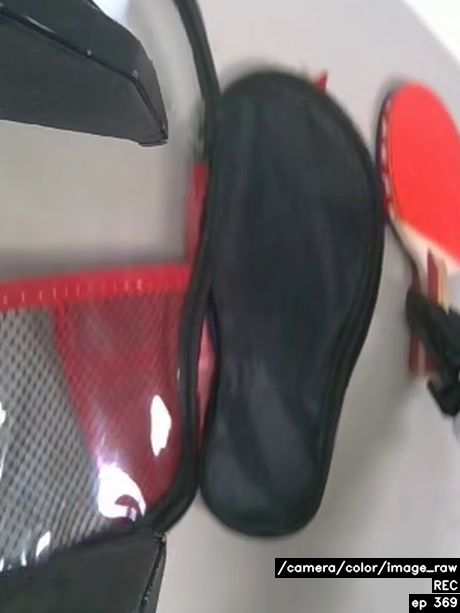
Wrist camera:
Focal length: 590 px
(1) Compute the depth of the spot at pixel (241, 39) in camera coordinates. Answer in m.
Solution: 0.336
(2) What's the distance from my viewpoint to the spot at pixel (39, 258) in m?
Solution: 0.223
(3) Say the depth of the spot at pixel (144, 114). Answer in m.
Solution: 0.090
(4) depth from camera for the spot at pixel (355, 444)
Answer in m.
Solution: 0.380
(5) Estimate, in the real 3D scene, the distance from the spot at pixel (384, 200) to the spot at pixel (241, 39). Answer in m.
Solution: 0.174
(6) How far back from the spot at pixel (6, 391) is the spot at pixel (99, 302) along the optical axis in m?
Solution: 0.035
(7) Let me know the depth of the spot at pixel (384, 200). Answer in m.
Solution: 0.450
